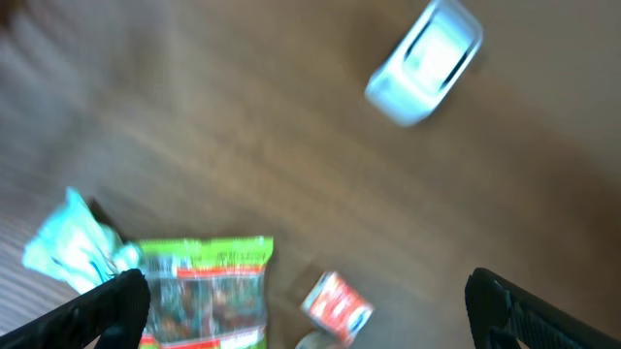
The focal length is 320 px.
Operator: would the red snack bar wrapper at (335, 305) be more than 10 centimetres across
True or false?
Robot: false
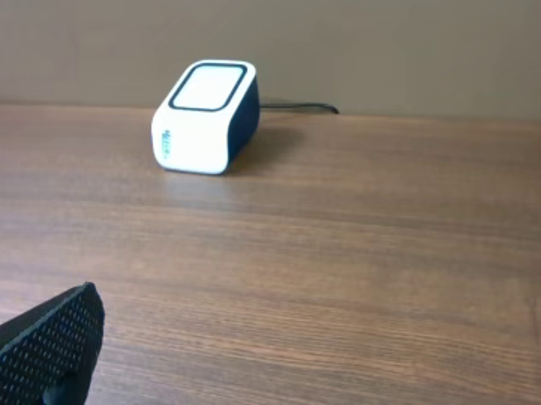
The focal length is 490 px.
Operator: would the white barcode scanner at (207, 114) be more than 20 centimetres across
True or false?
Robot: false
